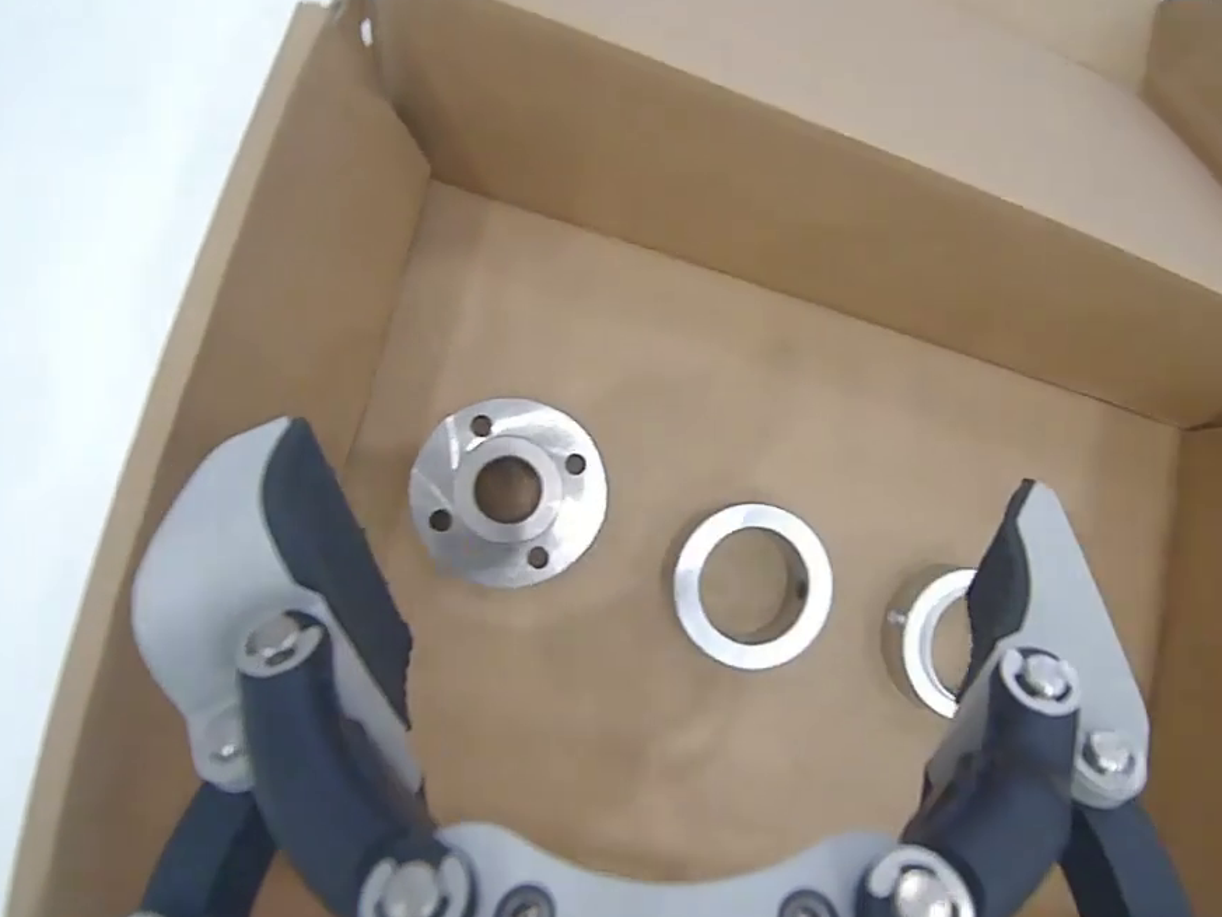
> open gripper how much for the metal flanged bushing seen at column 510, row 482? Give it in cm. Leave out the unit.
5.8
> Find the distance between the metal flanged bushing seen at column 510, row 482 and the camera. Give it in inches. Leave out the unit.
8.0
